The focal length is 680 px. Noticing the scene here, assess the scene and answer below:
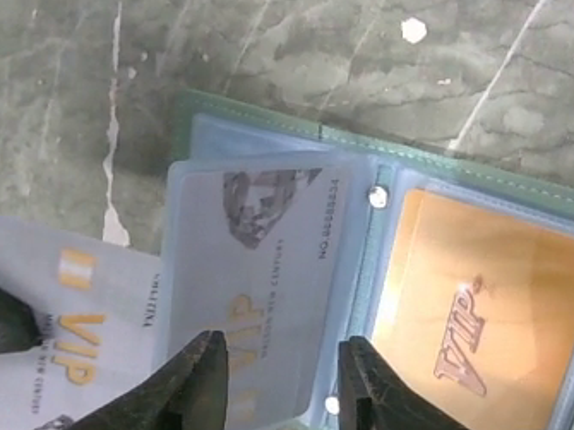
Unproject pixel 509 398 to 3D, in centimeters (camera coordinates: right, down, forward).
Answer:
(6.2, 5.1, 18.2)

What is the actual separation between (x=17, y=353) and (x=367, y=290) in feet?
0.339

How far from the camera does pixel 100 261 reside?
0.578 feet

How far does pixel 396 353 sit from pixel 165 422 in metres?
0.121

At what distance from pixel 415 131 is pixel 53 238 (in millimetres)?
103

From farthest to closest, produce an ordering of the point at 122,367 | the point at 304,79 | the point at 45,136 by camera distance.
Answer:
the point at 45,136, the point at 304,79, the point at 122,367

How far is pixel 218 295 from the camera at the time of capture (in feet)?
0.593

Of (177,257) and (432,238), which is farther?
(432,238)

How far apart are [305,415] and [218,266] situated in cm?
8.0

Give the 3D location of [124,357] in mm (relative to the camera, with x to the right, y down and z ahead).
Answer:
(-45, 40, 187)

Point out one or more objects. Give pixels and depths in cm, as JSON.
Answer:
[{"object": "pale card", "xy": [59, 340], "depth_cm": 18.6}]

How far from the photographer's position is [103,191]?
27.2cm

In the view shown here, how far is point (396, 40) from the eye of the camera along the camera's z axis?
0.193 metres

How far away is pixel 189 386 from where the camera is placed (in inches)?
4.33

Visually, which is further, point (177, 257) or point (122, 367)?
point (122, 367)

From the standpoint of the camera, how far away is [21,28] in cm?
28.6

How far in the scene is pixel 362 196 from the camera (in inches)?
7.98

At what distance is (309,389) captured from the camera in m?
0.220
